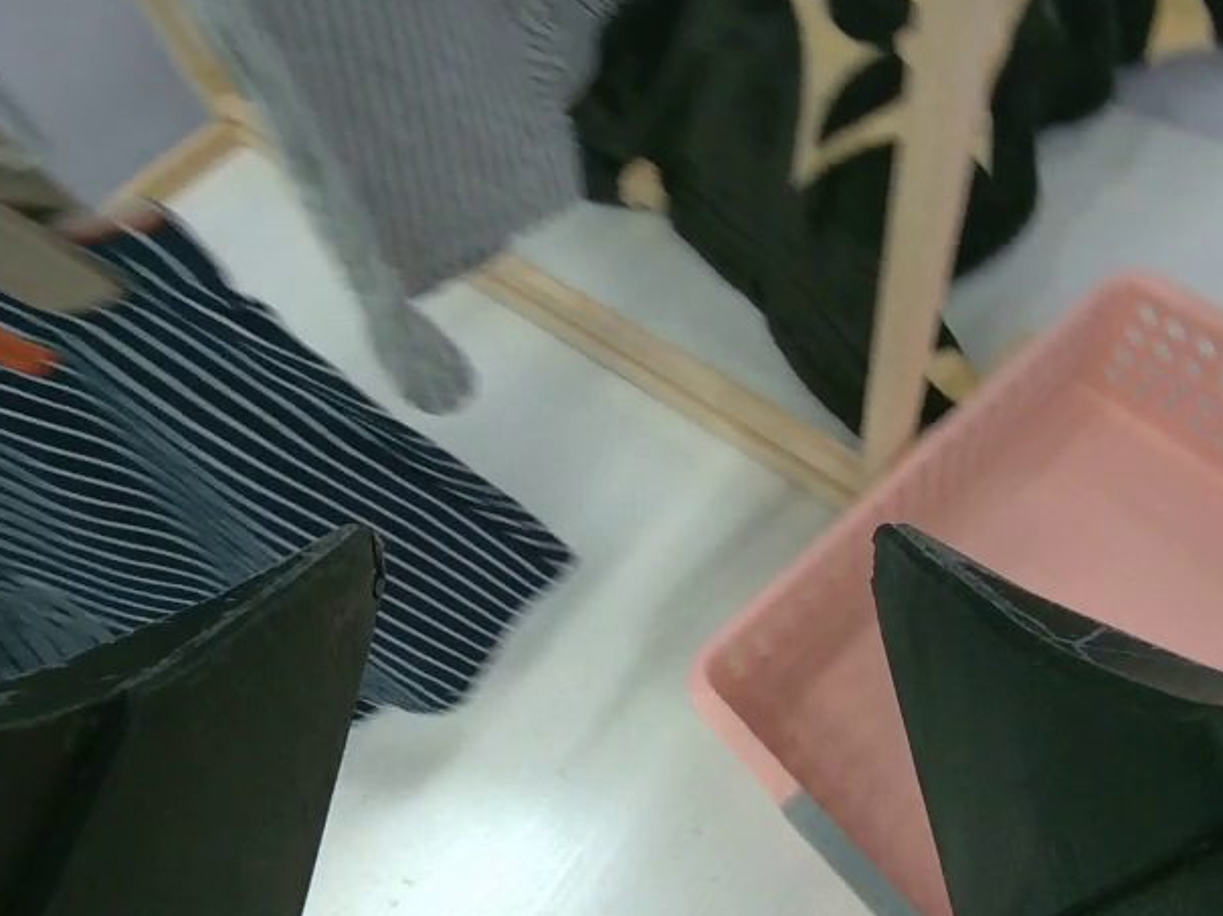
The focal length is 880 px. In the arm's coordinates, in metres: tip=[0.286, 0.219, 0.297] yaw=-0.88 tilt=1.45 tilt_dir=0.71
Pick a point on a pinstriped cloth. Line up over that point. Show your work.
Pinstriped cloth: at (19, 508)
Spot straight below the gripper: (726, 817)
Offset right in the picture ≈ -0.175 m
Offset up in the picture ≈ 0.045 m
Picture right, in the arm's axes = (cos(yaw), sin(yaw)) = (cos(-0.88), sin(-0.88)) = (0.637, -0.771)
Picture up, in the arm's axes = (-sin(yaw), cos(yaw)) = (0.771, 0.637)
Move = offset right × picture right + offset up × picture up = -0.175 × (0.637, -0.771) + 0.045 × (0.771, 0.637) = (-0.077, 0.164) m
Goal = tip + move = (0.286, 0.219) + (-0.077, 0.164) = (0.209, 0.383) m
Length of the move = √((-0.077)² + 0.164²) = 0.181 m
Lined up to begin with (within 0.02 m)? 0.181 ≥ 0.02, so no
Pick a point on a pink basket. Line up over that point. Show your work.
Pink basket: at (1114, 480)
Spot straight below the gripper: (726, 817)
Offset right in the picture ≈ 0.207 m
Offset up in the picture ≈ 0.155 m
Picture right, in the arm's axes = (cos(yaw), sin(yaw)) = (cos(-0.88), sin(-0.88)) = (0.637, -0.771)
Picture up, in the arm's axes = (-sin(yaw), cos(yaw)) = (0.771, 0.637)
Move = offset right × picture right + offset up × picture up = 0.207 × (0.637, -0.771) + 0.155 × (0.771, 0.637) = (0.251, -0.061) m
Goal = tip + move = (0.286, 0.219) + (0.251, -0.061) = (0.537, 0.158) m
Length of the move = √(0.251² + (-0.061)²) = 0.258 m
Lined up to begin with (within 0.02 m)? 0.258 ≥ 0.02, so no
